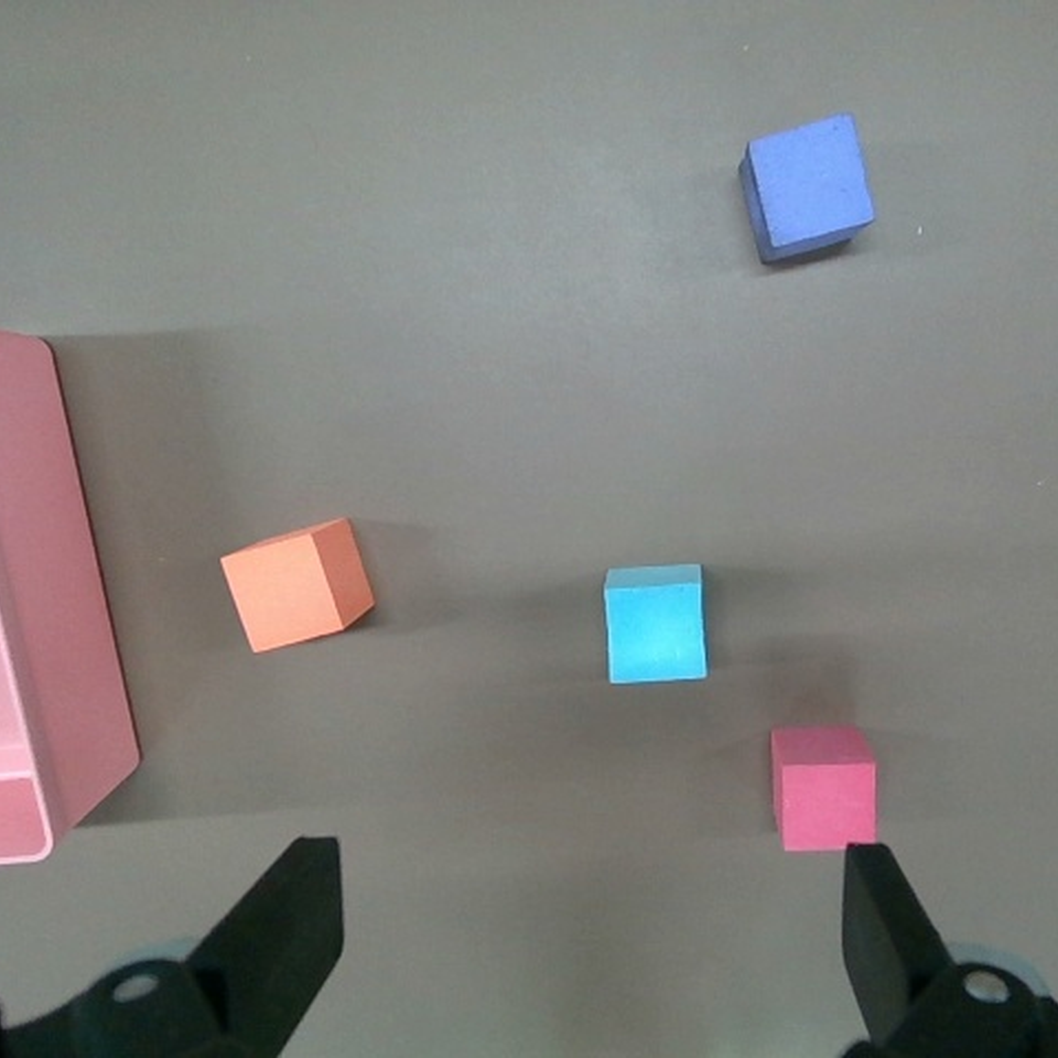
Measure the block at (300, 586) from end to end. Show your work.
Actual size ≈ 7.7 cm
Edge pixels: (237, 606), (361, 567)
Apparent size = √((361 - 237)² + (606 - 567)²) = 130 px
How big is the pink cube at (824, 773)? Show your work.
Actual size ≈ 7.7 cm
Edge pixels: (824, 728), (824, 849)
Apparent size = 849 - 728 = 121 px
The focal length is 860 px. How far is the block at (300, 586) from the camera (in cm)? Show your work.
Distance = focal length · actual size / apparent size = 860 · 7.7 / 130 = 50.9 cm
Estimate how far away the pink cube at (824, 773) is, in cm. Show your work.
Distance = focal length · actual size / apparent size = 860 · 7.7 / 121 = 54.7 cm
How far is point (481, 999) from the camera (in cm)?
63.0
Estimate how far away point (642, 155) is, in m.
0.522
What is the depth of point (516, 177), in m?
0.526
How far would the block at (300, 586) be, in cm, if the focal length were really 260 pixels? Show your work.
Distance = focal length · actual size / apparent size = 260 · 7.7 / 130 = 15.4 cm
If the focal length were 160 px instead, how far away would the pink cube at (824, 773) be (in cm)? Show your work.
Distance = focal length · actual size / apparent size = 160 · 7.7 / 121 = 10.2 cm
